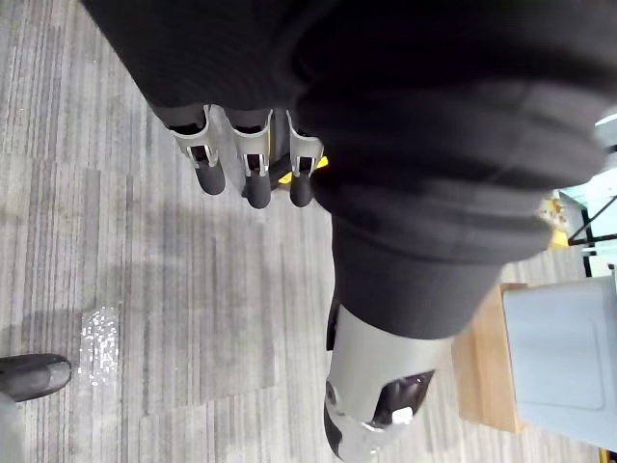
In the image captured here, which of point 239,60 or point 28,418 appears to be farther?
point 28,418

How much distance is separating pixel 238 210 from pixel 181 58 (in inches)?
25.85

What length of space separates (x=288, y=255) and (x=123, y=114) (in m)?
0.47

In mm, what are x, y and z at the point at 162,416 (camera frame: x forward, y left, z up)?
(558, 291, -335)

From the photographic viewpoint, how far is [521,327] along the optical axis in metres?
1.13

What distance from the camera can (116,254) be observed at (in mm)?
561

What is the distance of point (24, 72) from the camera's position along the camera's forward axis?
533 millimetres

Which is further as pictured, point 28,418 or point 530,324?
point 530,324

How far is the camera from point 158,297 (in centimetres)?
58.5

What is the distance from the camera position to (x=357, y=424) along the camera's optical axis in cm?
9.5

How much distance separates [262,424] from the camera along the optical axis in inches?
25.64

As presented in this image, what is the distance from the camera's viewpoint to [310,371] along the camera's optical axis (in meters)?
0.74

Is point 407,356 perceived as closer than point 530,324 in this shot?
Yes

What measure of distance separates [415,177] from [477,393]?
1500 mm

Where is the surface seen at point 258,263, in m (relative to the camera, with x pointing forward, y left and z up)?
(0.710, 0.138, -0.057)

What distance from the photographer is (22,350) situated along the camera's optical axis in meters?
0.47

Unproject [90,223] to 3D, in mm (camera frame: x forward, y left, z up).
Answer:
(548, 421, 32)

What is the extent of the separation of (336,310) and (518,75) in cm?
6.5

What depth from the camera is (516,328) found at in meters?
1.14

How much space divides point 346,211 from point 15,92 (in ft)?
2.51

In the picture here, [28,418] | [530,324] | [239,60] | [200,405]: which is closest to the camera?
[239,60]

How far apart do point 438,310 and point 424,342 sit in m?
0.01

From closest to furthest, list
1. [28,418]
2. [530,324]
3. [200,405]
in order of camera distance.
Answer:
[28,418] → [200,405] → [530,324]
